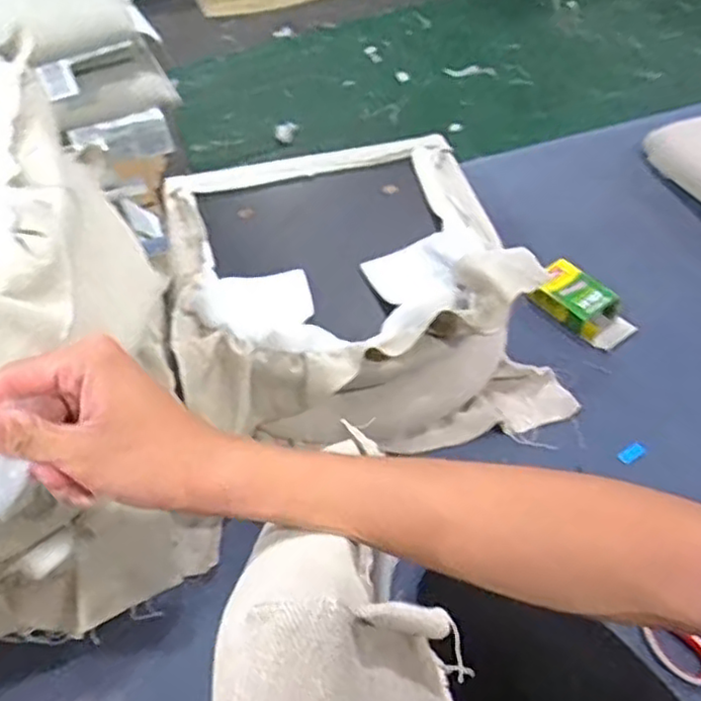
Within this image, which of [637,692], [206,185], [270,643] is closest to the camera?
[270,643]

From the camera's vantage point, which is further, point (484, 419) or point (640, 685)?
point (484, 419)

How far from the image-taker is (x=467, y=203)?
1.030 meters

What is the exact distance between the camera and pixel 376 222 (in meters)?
1.037

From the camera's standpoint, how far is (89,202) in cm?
70.5

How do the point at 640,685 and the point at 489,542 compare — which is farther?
the point at 640,685

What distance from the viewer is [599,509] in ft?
1.155

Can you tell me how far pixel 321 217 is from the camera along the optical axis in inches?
40.93

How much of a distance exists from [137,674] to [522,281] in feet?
2.025

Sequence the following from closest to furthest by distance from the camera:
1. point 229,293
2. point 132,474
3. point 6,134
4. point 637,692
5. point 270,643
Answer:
1. point 270,643
2. point 132,474
3. point 637,692
4. point 6,134
5. point 229,293

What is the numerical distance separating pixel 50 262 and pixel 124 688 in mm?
477

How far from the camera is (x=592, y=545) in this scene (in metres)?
0.342

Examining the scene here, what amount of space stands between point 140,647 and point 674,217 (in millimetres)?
1024

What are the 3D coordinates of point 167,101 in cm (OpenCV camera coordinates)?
(-41.6, -56.2, 159.1)

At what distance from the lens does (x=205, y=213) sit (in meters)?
1.088

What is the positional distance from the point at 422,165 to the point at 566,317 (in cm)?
32.1

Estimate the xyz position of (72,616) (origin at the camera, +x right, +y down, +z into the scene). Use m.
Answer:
(-0.276, 0.264, 0.682)

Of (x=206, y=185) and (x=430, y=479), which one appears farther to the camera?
(x=206, y=185)

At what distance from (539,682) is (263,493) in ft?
1.226

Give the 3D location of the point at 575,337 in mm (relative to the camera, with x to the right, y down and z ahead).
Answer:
(325, -19, 1038)

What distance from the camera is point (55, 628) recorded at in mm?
681

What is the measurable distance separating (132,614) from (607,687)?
1.546 ft

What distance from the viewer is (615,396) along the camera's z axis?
100.0 centimetres
